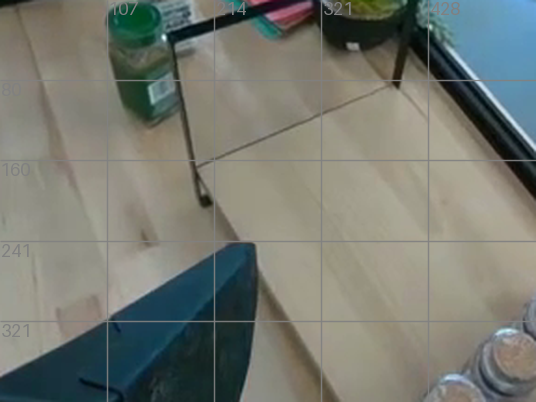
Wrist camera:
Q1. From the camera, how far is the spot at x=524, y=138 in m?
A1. Roughly 0.550 m from the viewpoint.

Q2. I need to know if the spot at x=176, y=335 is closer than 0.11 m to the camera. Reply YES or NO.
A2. YES

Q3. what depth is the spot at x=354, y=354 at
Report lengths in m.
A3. Around 0.405 m.

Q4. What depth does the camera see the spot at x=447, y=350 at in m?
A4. Its depth is about 0.404 m.

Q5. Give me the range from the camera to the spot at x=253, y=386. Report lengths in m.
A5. Close to 0.441 m.

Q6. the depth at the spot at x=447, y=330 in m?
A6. 0.412 m.

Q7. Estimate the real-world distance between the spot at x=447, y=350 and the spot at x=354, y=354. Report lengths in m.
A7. Just about 0.064 m.

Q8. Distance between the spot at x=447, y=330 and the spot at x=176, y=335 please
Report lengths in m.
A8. Best guess: 0.372 m.

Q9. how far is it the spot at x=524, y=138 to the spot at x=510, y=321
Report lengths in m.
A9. Estimated: 0.214 m.

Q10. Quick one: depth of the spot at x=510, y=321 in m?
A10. Its depth is about 0.412 m.

